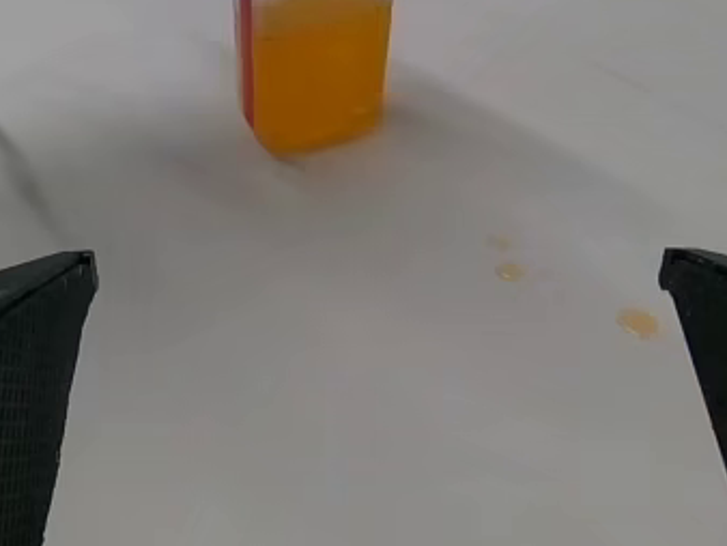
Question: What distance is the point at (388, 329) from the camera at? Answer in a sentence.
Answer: The point at (388, 329) has a depth from the camera of 261 millimetres.

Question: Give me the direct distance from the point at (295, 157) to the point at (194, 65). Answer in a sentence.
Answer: The point at (295, 157) and the point at (194, 65) sit about 95 millimetres from each other.

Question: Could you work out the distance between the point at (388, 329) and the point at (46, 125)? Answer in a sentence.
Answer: The direct distance between the point at (388, 329) and the point at (46, 125) works out to 187 millimetres.

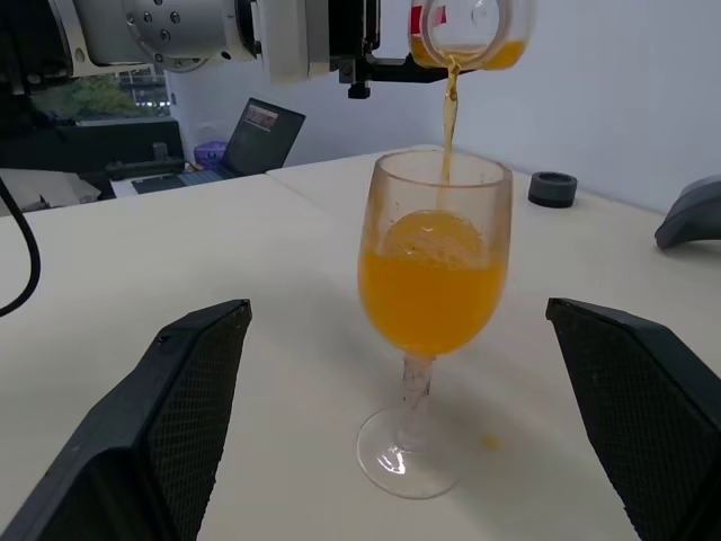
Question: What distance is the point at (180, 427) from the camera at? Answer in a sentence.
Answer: The point at (180, 427) has a depth from the camera of 65 millimetres.

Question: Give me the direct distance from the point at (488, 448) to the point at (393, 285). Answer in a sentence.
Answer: The point at (488, 448) and the point at (393, 285) sit about 139 millimetres from each other.

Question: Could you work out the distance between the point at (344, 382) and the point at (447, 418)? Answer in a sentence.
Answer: The direct distance between the point at (344, 382) and the point at (447, 418) works out to 74 millimetres.

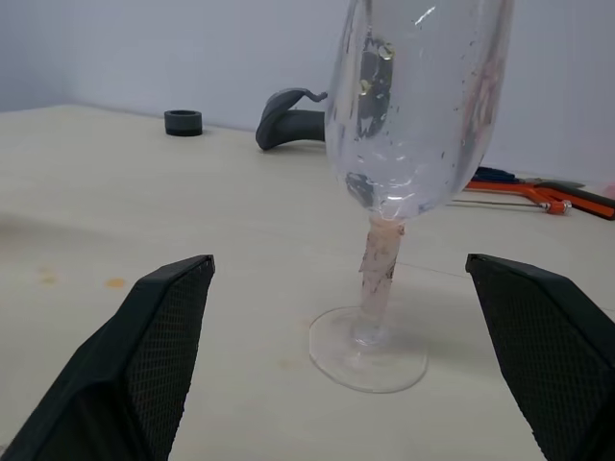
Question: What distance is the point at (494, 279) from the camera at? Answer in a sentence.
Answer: The point at (494, 279) has a depth from the camera of 90 millimetres.

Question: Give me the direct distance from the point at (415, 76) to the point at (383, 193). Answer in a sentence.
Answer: The point at (415, 76) and the point at (383, 193) sit about 47 millimetres from each other.

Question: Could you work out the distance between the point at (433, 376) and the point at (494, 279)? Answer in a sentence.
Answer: The direct distance between the point at (433, 376) and the point at (494, 279) works out to 131 millimetres.

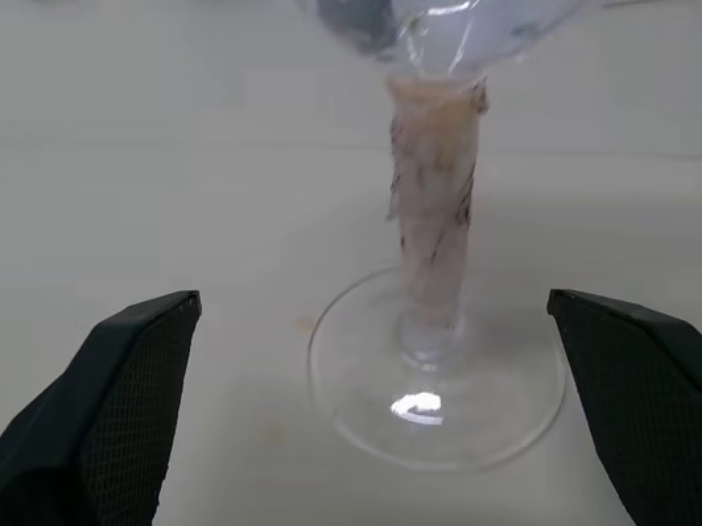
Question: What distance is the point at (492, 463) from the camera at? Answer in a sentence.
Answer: The point at (492, 463) has a depth from the camera of 126 millimetres.

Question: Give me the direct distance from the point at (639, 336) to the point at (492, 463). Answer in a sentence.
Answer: The point at (639, 336) and the point at (492, 463) sit about 62 millimetres from each other.

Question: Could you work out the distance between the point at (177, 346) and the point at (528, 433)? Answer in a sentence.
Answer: The direct distance between the point at (177, 346) and the point at (528, 433) works out to 90 millimetres.

